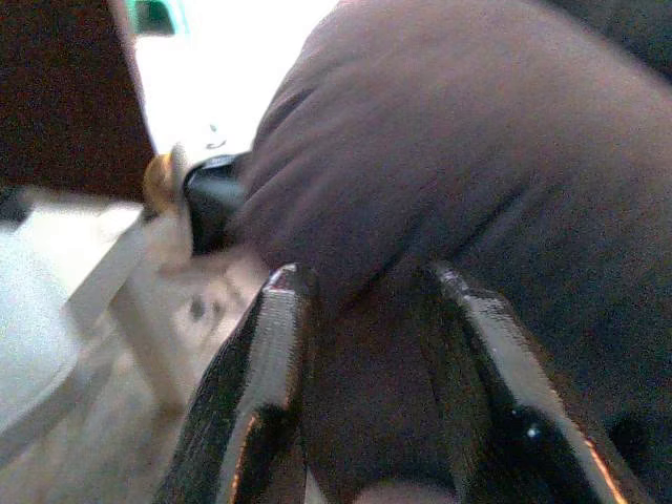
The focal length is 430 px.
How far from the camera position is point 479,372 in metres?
0.063

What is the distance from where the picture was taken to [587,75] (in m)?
0.163

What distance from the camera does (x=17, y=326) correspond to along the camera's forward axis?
30.6 centimetres

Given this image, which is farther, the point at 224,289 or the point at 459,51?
the point at 224,289

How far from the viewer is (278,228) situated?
0.150 meters

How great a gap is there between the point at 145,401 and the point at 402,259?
715 millimetres

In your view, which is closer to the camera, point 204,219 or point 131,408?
point 131,408

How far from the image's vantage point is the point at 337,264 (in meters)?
0.146

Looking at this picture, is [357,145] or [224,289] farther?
[224,289]

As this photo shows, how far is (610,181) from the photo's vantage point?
0.448 feet

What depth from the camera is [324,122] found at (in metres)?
0.152

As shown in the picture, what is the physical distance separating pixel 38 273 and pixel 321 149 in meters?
0.343

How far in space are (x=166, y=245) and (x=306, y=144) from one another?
36.40 inches

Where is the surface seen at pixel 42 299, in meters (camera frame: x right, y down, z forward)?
(-0.236, 0.038, 0.338)

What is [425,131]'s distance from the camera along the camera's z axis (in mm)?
140

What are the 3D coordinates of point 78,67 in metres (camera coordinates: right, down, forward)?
(-0.550, -0.390, 0.894)

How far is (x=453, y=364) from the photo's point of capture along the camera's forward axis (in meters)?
0.075

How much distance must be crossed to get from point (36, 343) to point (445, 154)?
311 mm

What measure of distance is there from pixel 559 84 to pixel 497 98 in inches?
1.12

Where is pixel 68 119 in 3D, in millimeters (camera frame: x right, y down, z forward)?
(-616, -304, 967)

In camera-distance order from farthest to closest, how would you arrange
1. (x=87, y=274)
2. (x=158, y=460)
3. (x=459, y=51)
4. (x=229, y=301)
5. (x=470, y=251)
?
(x=229, y=301)
(x=158, y=460)
(x=87, y=274)
(x=459, y=51)
(x=470, y=251)

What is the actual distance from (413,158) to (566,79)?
0.240 feet

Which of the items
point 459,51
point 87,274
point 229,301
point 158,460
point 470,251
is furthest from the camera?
point 229,301
